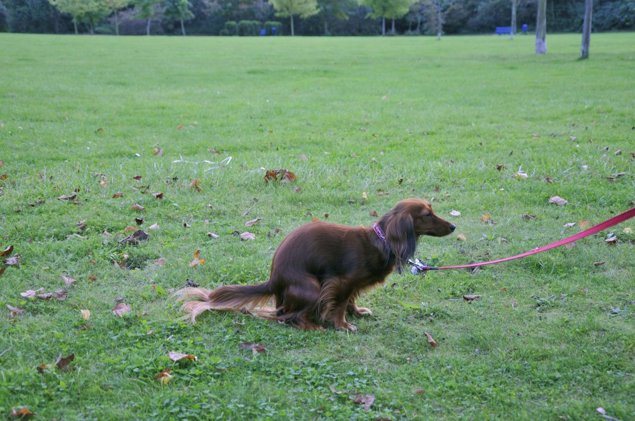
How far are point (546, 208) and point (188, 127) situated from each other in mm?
7311

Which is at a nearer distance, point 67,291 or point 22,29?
point 67,291

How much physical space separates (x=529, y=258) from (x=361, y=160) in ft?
12.2

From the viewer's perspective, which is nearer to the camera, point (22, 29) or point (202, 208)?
point (202, 208)

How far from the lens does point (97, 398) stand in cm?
322

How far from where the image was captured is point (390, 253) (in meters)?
4.12

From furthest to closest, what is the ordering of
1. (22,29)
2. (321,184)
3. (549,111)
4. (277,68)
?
1. (22,29)
2. (277,68)
3. (549,111)
4. (321,184)

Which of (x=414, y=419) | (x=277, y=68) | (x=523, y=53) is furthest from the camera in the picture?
(x=523, y=53)

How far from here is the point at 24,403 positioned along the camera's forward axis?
3.08 metres

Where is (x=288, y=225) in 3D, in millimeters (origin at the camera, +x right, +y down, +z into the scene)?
(-330, 173, 6137)

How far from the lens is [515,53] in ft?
91.0

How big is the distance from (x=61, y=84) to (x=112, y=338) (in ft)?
48.5

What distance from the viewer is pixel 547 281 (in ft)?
15.9

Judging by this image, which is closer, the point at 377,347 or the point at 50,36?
the point at 377,347

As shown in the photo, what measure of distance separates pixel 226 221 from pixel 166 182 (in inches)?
62.4

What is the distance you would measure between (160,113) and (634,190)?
968 cm

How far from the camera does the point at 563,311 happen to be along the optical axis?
4305 mm

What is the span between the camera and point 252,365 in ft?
11.7

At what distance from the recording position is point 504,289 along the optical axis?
15.5 ft

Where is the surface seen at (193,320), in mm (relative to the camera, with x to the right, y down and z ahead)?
(-925, 824, 4086)

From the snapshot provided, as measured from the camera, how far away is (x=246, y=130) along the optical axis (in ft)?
35.6

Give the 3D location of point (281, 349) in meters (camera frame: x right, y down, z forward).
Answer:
(-0.25, 0.98, 3.82)

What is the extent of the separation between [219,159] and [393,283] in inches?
179
